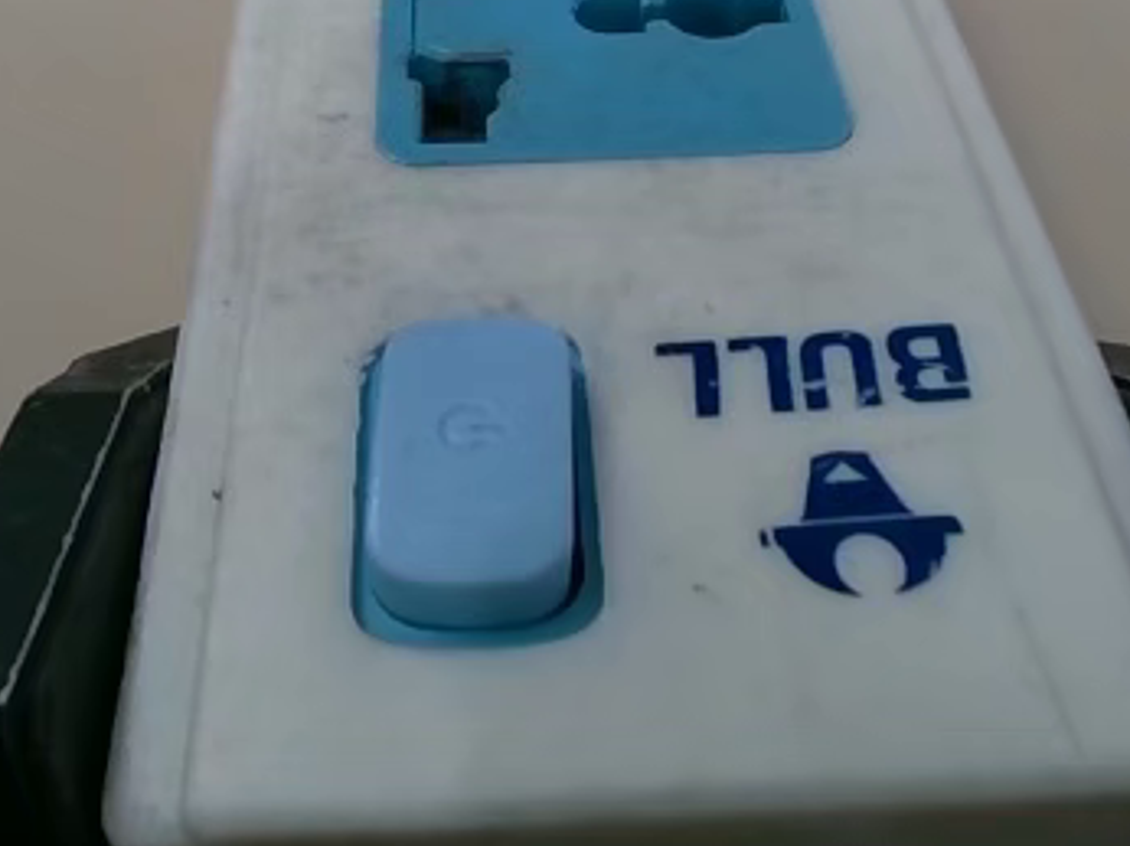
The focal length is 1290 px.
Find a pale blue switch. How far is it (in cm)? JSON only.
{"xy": [471, 396], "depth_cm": 6.8}
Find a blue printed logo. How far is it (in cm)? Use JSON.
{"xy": [847, 501], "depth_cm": 6.7}
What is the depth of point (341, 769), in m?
0.059
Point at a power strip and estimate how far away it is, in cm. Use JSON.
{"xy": [661, 534], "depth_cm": 6.6}
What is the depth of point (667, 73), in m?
0.090
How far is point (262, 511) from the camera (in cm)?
6.6
